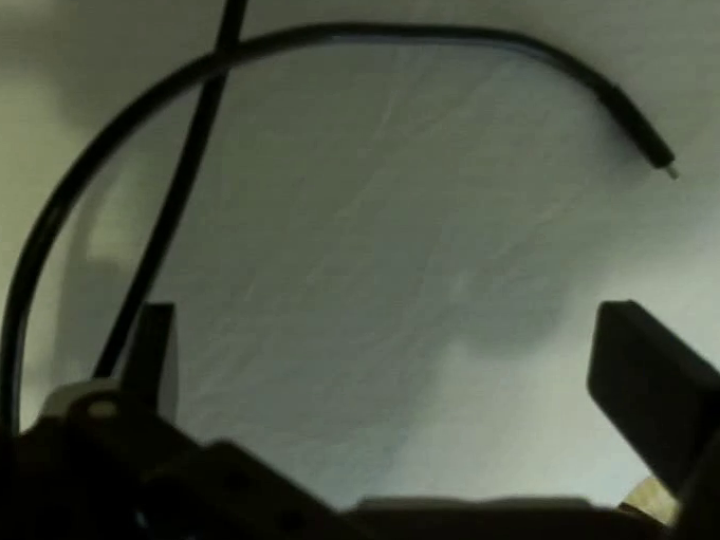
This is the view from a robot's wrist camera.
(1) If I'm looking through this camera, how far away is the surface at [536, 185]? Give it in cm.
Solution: 24.2
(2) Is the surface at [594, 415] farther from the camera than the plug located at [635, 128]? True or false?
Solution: true
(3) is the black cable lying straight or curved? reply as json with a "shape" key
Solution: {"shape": "curved"}
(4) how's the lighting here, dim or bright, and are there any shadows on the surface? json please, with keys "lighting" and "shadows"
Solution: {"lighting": "dim", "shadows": true}
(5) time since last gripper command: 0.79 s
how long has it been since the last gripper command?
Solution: 0.79 s
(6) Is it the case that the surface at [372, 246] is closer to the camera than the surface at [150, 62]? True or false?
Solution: false
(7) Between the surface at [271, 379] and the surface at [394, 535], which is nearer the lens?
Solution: surface at [394, 535]
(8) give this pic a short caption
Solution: gripper over a looping black cable
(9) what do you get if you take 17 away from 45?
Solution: 45 minus 17 is 28.
